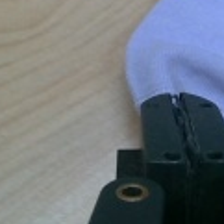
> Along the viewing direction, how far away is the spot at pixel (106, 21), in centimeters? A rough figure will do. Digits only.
14
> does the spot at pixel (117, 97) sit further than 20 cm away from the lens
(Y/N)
N
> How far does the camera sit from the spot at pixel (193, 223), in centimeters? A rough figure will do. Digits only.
7
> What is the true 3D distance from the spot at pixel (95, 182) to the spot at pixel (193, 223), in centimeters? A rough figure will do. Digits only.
4
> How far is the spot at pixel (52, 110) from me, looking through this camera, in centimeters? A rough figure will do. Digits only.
12
